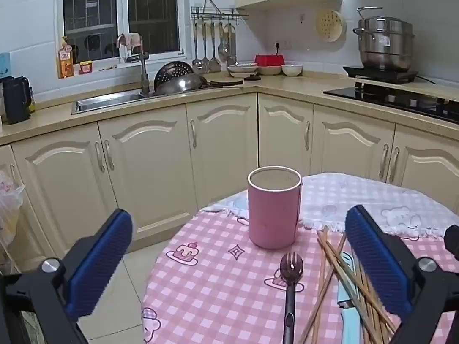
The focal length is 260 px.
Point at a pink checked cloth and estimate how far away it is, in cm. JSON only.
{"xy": [215, 291], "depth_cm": 30.0}
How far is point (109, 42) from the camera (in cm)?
149.1
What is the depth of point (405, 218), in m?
0.392
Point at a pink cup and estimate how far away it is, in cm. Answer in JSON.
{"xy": [267, 226], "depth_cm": 36.5}
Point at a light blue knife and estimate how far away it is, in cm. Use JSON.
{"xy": [349, 329], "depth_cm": 21.8}
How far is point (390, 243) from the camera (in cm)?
7.8
